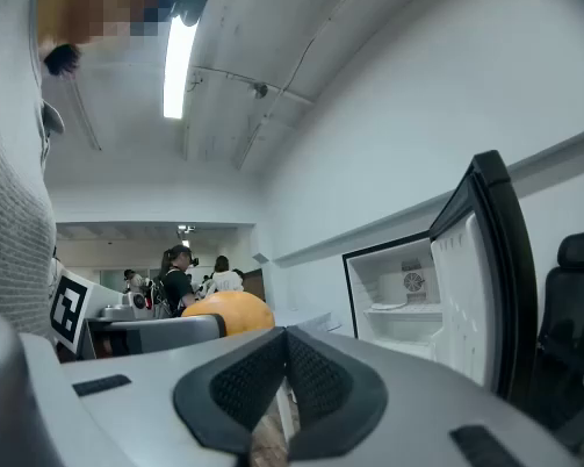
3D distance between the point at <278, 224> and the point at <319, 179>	1.07 metres
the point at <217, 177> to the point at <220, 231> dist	2.18 metres
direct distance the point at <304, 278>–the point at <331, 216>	0.95 metres
